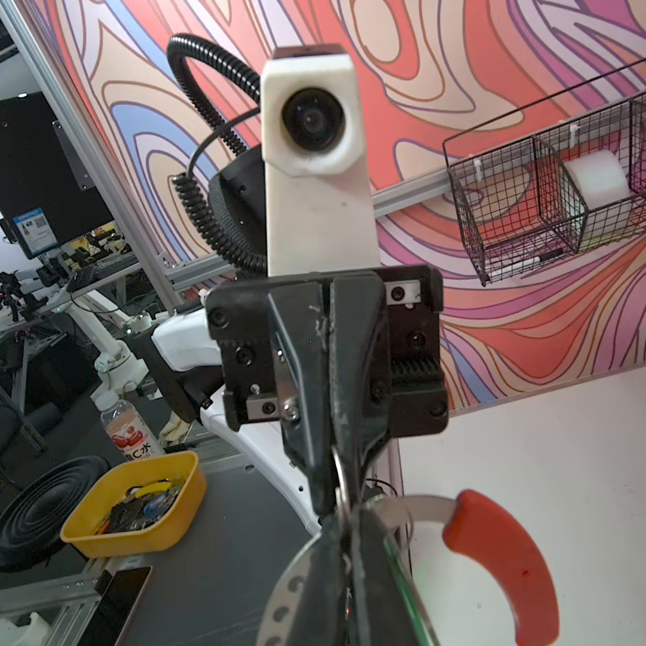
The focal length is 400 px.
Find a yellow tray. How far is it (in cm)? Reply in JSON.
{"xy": [173, 466], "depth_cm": 78.2}
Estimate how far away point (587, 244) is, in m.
0.49
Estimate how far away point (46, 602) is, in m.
0.67
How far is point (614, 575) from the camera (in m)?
0.44
